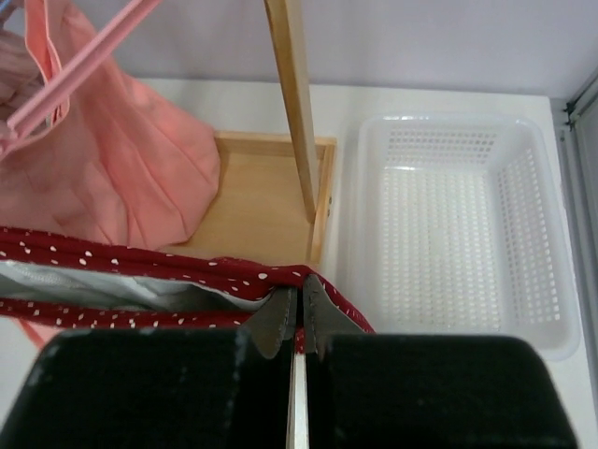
Depth-wise, the spot at (x=479, y=80) exceeds the white basket seen at (x=448, y=225) by 9.8 cm.
Relative to the camera, the spot at (x=13, y=204) sits at a depth of 38.3 cm.
The camera depth at the spot at (x=465, y=162) is 63.9 cm.
In terms of distance to the camera, between the spot at (x=115, y=175) and the spot at (x=369, y=97) the larger belongs to the spot at (x=369, y=97).
The straight-line distance between the spot at (x=479, y=80) and the white basket seen at (x=448, y=225) is 31.0 cm.
The actual distance between the spot at (x=369, y=97) and the spot at (x=472, y=21) is close to 21.0 cm.
From the viewpoint of this photo, the spot at (x=218, y=143) is 65.9 cm away.
